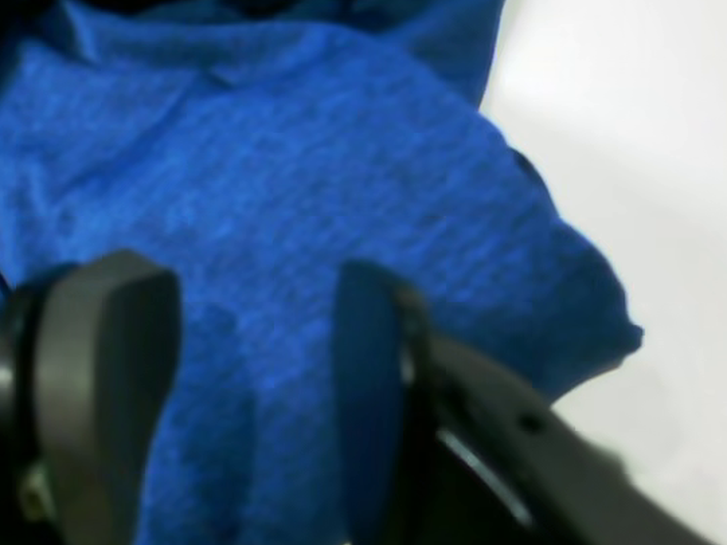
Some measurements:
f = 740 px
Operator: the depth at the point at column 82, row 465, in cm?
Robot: I'd say 7.7 cm.
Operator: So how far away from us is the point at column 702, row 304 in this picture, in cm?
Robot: Close to 13.8 cm.
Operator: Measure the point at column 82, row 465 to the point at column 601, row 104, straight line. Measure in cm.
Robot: Looks like 11.9 cm.
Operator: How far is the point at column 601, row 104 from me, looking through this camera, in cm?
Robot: The depth is 15.2 cm.
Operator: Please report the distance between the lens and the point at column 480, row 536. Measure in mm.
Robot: It's about 73 mm away.
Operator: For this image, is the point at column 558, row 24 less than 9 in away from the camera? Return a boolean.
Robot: True
